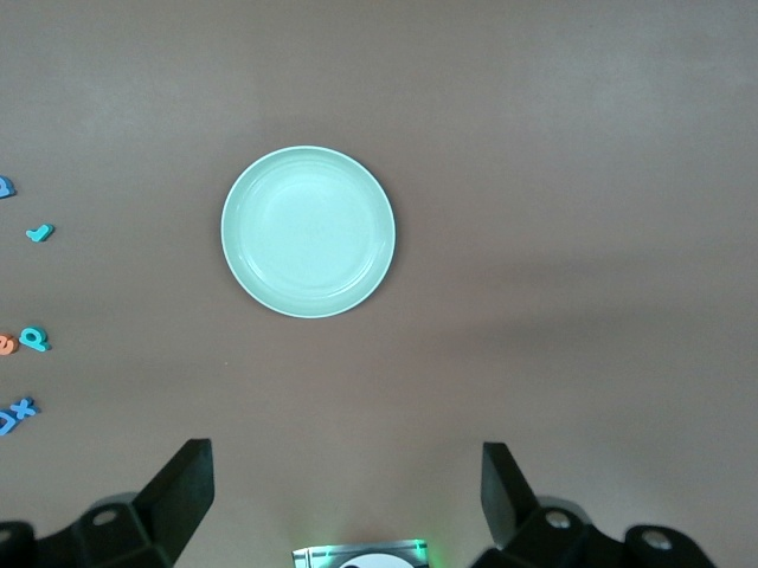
4 in wide hole, the green plate pass or not
A: No
B: Yes
A: No
The green plate — depth?
A: 21 in
B: 15 in
C: 11 in
A: 21 in
